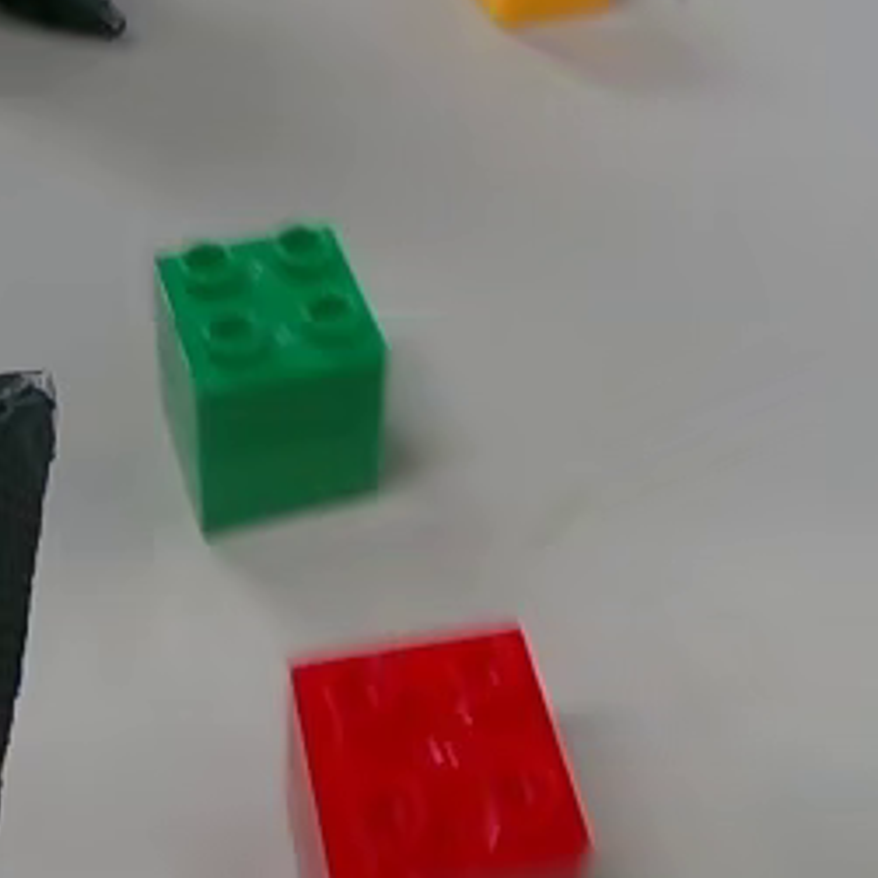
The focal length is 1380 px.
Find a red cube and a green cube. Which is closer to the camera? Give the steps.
Red cube: pixel (435, 806), depth ≈ 16.7 cm
Green cube: pixel (274, 344), depth ≈ 21.8 cm
Comparison: 16.7 < 21.8
Closer: red cube
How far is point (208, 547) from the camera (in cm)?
23.2
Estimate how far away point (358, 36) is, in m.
0.331
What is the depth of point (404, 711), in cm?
17.5
